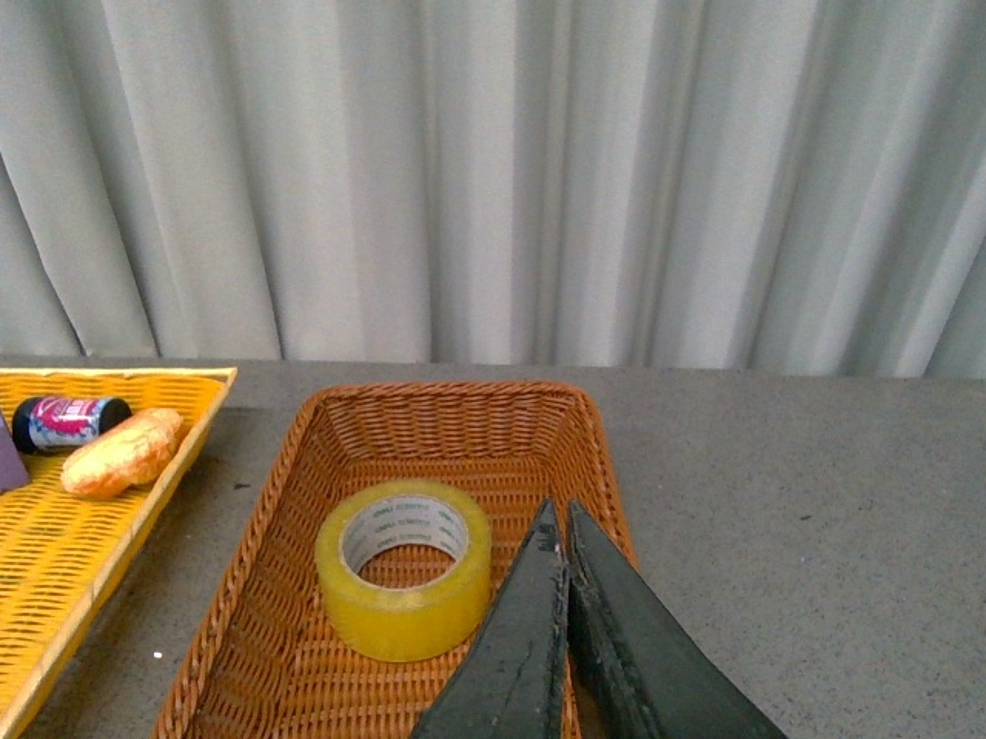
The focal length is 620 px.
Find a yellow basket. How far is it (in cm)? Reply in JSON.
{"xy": [70, 547], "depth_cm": 44.3}
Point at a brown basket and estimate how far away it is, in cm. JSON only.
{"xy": [268, 670], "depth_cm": 34.5}
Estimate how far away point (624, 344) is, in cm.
69.7
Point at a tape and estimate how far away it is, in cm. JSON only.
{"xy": [392, 624], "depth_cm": 34.1}
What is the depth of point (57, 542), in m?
0.446
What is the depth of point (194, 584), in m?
0.425
